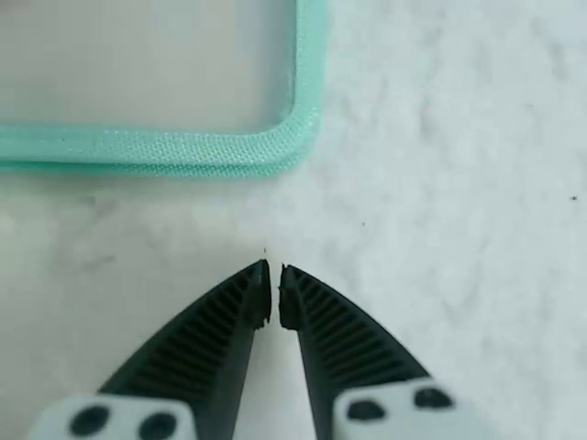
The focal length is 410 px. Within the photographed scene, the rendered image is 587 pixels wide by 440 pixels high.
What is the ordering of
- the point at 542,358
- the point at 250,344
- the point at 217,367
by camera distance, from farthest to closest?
1. the point at 542,358
2. the point at 250,344
3. the point at 217,367

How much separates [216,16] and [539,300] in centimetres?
15.8

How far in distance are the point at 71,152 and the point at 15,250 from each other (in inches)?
1.67

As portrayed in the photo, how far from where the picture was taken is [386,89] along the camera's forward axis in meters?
0.154

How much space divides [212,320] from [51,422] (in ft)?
0.139

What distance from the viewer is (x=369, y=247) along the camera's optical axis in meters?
0.149

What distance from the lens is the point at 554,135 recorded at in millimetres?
153

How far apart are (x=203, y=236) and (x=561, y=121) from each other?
13.9cm

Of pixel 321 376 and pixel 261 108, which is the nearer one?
pixel 321 376

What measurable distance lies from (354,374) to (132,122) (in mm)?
119

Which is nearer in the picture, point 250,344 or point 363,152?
point 250,344

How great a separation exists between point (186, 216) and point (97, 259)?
3.5cm

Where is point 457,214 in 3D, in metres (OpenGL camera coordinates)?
(0.056, 0.002, -0.150)

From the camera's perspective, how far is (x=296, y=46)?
152mm

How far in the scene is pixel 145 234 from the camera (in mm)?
149

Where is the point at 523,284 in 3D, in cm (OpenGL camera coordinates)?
(7.8, -2.3, -14.7)

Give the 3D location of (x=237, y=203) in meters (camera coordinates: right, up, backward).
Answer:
(-0.024, 0.006, -0.150)

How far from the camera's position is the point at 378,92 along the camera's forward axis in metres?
0.154

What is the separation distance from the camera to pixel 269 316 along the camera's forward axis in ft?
0.456

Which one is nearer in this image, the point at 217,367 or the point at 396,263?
the point at 217,367

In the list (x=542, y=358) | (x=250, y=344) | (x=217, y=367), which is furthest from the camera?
(x=542, y=358)

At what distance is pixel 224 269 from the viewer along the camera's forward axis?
0.484 feet

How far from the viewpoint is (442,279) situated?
0.484ft
